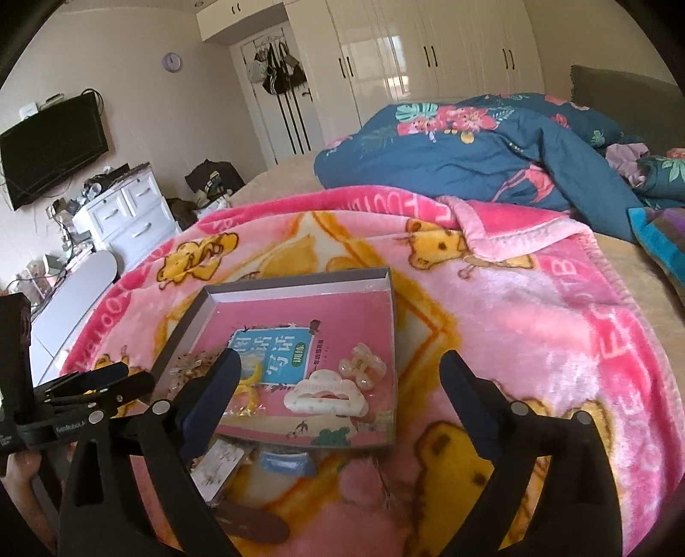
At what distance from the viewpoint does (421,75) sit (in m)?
1.750

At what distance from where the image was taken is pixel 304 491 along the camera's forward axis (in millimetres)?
173

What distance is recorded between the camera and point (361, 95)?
6.569 feet

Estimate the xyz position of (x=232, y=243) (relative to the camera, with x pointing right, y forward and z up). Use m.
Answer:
(-0.257, 0.582, 0.092)

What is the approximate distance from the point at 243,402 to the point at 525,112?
0.666m

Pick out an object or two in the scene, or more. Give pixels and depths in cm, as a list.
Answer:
- blue floral quilt (471,150): 40.9 cm

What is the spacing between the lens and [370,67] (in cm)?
179.6

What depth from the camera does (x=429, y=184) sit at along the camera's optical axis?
0.444m

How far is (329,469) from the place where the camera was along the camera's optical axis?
0.189 m

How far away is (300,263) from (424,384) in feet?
0.982

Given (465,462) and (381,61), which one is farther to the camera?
(381,61)

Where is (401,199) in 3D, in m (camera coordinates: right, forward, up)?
(0.110, 0.451, 0.150)

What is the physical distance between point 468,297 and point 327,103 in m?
2.517

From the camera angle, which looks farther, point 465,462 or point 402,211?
point 402,211

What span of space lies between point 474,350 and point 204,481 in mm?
293

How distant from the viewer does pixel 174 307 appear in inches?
17.17

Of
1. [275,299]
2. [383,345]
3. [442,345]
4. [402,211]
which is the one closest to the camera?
[442,345]

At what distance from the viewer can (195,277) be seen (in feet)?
1.643
